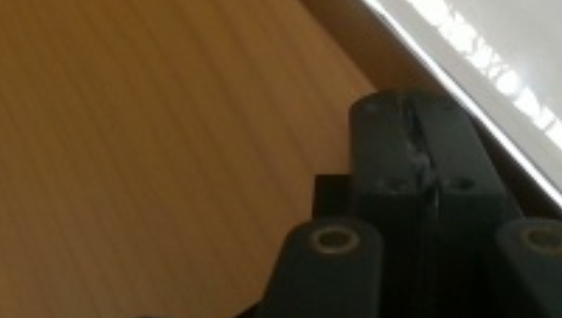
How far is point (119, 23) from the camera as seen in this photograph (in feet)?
0.483

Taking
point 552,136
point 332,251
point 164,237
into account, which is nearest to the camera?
point 332,251

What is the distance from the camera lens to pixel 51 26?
0.153m

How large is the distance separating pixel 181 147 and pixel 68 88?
0.112 ft

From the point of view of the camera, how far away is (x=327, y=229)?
71mm

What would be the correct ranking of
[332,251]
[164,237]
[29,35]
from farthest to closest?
[29,35] → [164,237] → [332,251]

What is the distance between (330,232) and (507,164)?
33 mm

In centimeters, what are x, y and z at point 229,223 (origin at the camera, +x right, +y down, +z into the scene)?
(-1.0, 1.2, 12.4)

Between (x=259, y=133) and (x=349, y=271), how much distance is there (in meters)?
0.066

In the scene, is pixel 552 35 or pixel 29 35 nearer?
pixel 552 35

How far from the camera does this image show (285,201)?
12.1cm

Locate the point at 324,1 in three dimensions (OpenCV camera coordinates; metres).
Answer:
(0.010, -0.034, 0.131)

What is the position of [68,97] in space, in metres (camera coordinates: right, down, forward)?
(-0.048, -0.015, 0.146)

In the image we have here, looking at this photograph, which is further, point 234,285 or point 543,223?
point 234,285

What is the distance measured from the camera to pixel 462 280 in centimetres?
7.4

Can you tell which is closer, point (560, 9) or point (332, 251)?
point (332, 251)

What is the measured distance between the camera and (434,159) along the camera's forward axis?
79 mm

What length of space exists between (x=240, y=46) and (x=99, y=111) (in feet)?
0.115

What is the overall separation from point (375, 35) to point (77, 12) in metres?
0.075

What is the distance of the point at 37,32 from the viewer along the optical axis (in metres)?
0.154

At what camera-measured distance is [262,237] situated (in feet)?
0.397

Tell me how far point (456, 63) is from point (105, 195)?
7.8 cm

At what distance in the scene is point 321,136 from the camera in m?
0.123
